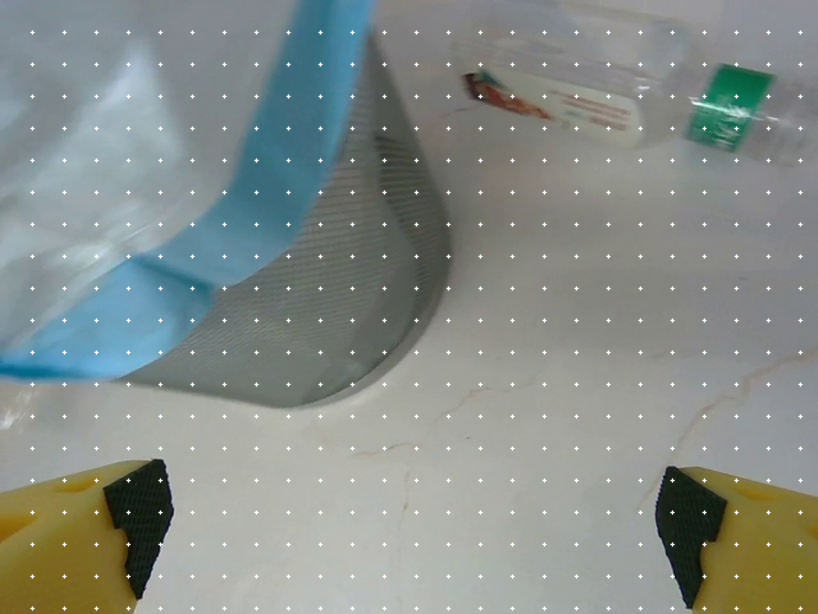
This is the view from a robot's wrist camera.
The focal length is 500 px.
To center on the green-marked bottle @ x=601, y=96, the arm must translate right.
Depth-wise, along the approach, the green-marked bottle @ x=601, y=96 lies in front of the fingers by 9.1 inches.
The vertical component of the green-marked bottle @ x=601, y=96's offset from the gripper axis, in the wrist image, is 2.1 inches up.
